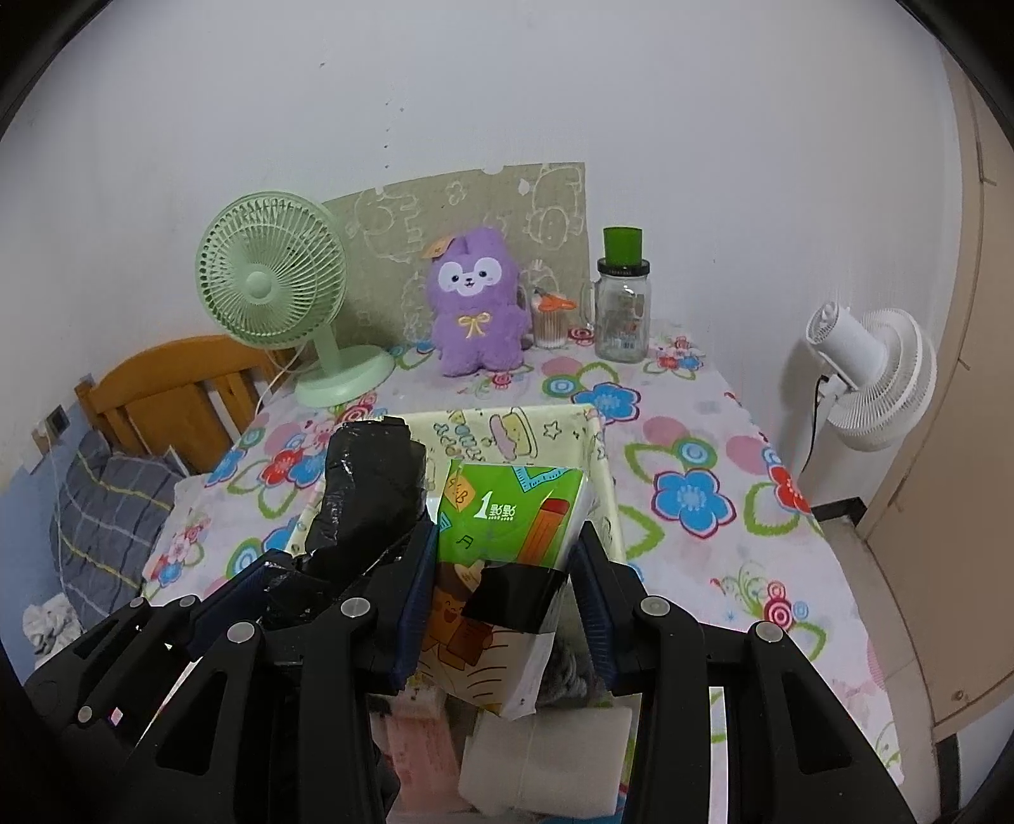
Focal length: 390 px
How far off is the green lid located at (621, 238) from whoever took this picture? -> 0.432 m
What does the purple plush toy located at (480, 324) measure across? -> 0.122 m
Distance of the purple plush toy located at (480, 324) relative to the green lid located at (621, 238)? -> 0.220 m
